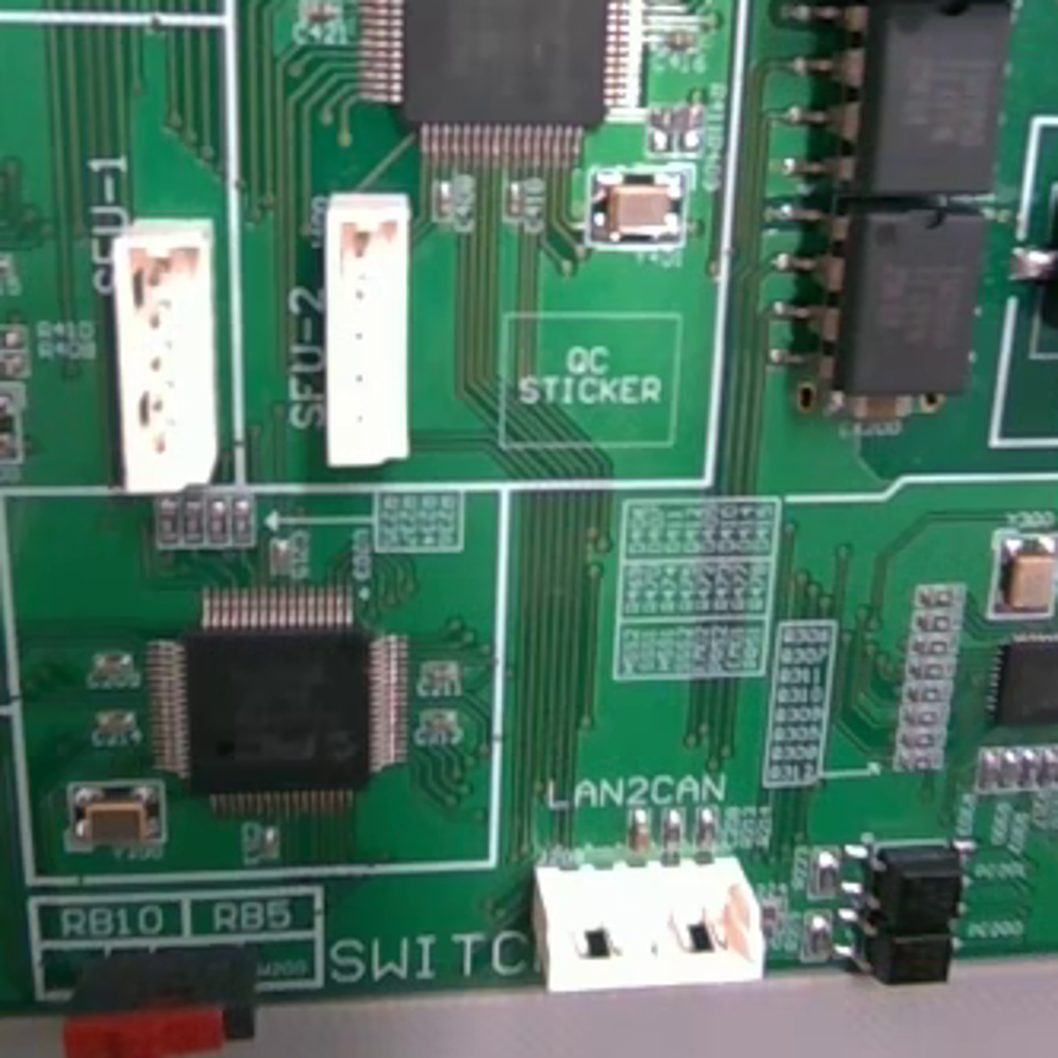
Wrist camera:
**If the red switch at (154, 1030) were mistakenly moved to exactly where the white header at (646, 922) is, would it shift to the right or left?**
right

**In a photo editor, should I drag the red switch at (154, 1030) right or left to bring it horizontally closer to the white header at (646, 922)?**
right

